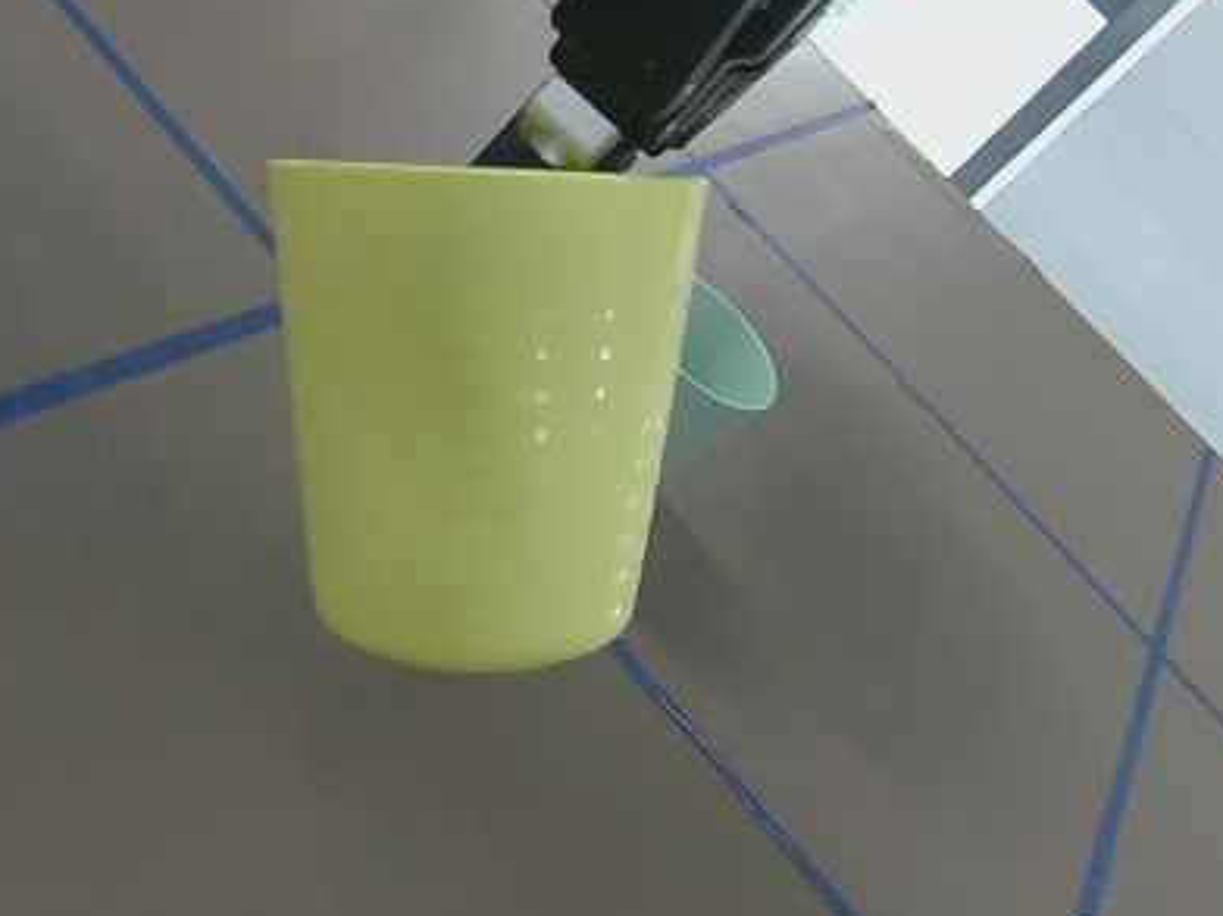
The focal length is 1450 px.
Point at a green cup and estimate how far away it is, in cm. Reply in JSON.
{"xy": [480, 317], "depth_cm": 23.3}
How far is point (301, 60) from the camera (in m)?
0.70
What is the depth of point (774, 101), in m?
1.10
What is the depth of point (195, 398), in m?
0.50
